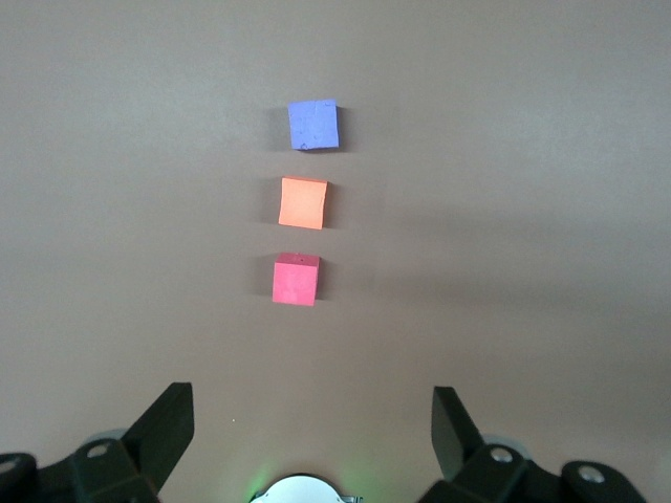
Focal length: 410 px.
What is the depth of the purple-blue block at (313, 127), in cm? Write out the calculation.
Actual size ≈ 5.9 cm
Edges: (311, 100), (315, 147)
Apparent size = sqrt((315 - 311)^2 + (147 - 100)^2) = 47 px
Distance from the camera = focal length * actual size / apparent size = 410 * 5.9 / 47 = 51.5 cm
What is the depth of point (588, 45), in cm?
55.5
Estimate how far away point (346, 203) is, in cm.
60.8
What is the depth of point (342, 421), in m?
0.696
